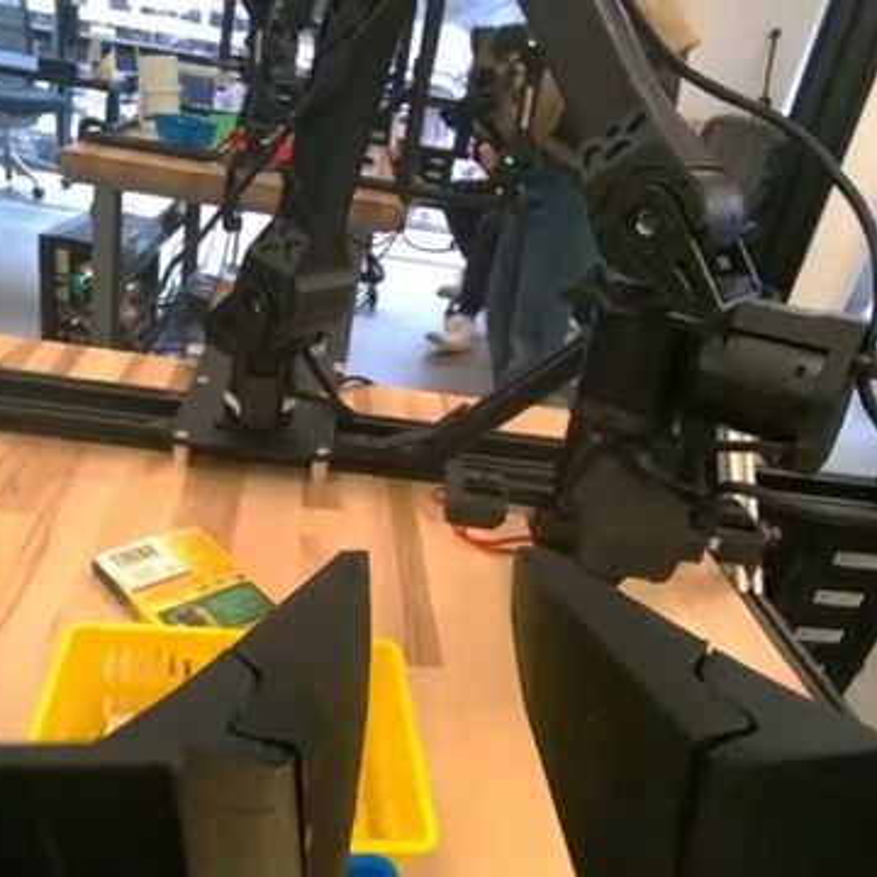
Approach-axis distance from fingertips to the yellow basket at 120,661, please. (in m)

0.209m

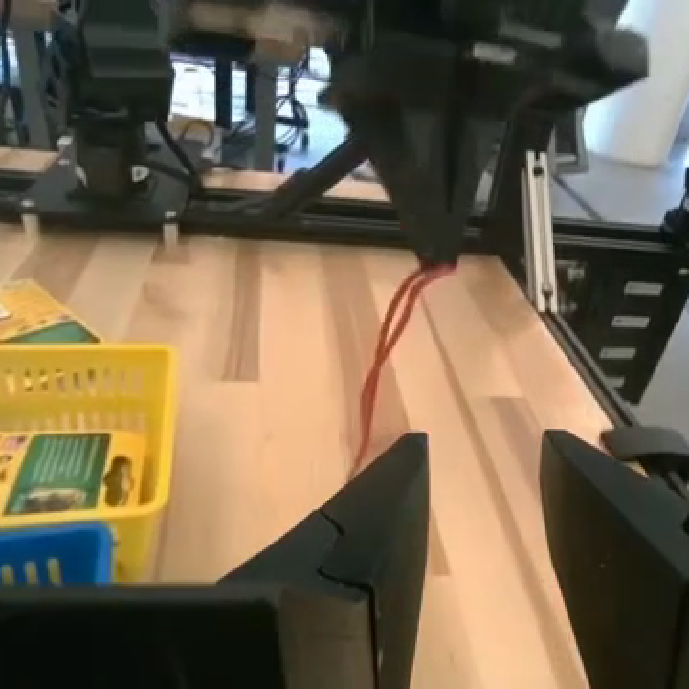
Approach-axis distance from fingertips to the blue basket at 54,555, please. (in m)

0.079m

